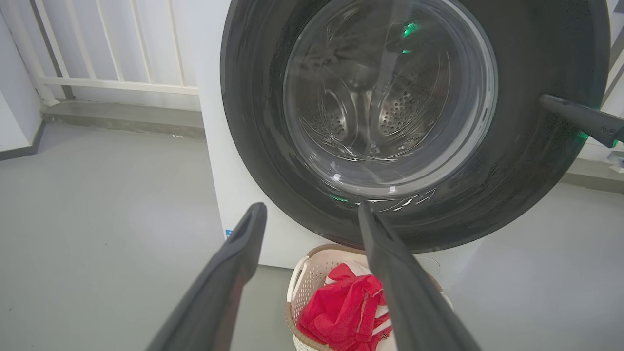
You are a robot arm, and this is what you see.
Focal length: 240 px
Q: Estimate the real-world distance between the spot at pixel <500, 302> and the spot at pixel <133, 104>. Reply in plain English.
A: The distance is about 68.6in.
Q: Depth estimate for the spot at pixel <227, 73>, please. Reply in plain English.
A: About 13.8in.
Q: How far into the scene is the spot at pixel <536, 30>, counting from the camera? Reply in plain English.
A: Looks like 10.7in.
Q: Along the viewing direction, how far away is the spot at pixel <500, 302>? Reply in plain English.
A: 22.7in or so.
